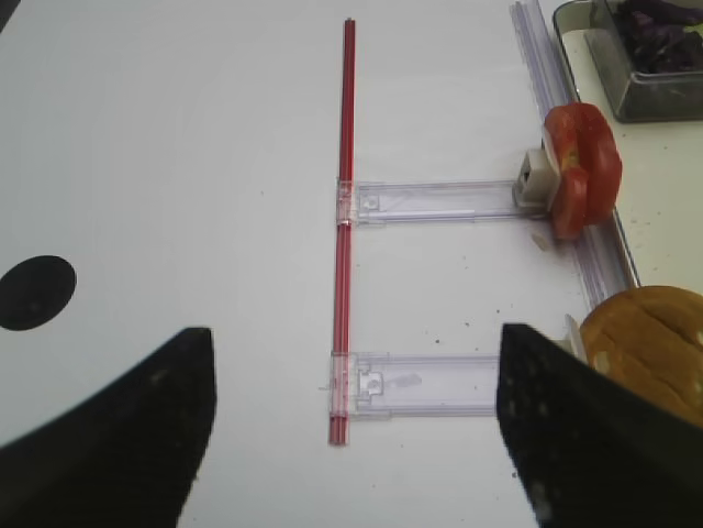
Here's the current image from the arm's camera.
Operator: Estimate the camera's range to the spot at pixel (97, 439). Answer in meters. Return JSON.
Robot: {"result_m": 0.073}
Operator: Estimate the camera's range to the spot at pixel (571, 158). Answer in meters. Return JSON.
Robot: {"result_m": 0.349}
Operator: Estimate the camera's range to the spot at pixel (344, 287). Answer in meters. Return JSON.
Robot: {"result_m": 0.372}
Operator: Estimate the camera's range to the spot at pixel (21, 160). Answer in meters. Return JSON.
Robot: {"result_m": 0.461}
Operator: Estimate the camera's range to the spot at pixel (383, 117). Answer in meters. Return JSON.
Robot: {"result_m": 0.459}
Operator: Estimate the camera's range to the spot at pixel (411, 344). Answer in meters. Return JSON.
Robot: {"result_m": 0.346}
